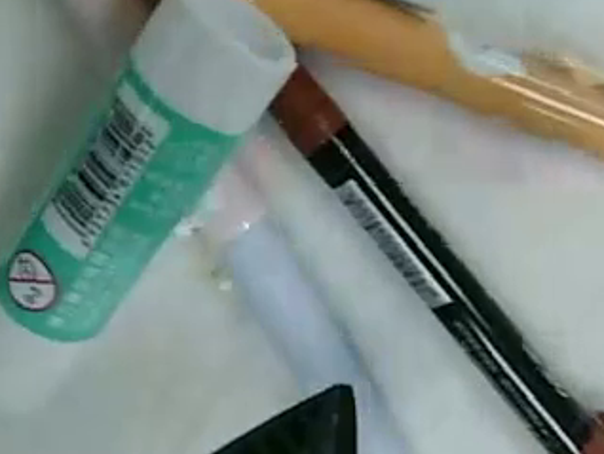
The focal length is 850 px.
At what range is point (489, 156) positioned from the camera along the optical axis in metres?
0.170

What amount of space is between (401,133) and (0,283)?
0.080 m

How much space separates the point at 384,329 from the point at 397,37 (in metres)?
0.060

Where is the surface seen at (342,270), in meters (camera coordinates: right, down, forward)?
(0.008, 0.009, 0.175)

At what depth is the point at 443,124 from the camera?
0.553 feet

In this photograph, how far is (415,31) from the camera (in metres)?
0.154

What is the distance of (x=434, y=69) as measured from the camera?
15.6cm

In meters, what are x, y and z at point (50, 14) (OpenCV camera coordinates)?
(-0.043, -0.037, 0.157)

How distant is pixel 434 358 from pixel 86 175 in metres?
0.080

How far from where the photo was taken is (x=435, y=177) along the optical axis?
0.171 m

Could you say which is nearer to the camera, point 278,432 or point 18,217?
point 278,432

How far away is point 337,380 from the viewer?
17.7 centimetres

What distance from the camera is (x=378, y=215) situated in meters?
0.166

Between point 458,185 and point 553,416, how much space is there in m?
0.054

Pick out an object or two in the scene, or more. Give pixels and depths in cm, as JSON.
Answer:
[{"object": "white pen", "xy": [314, 335], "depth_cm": 17.5}, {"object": "black pen", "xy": [447, 306], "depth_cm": 17.1}, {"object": "orange pen", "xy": [411, 50], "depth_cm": 15.5}, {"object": "green glue stick", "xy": [122, 200], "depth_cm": 14.9}]

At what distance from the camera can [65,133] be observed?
0.539 feet
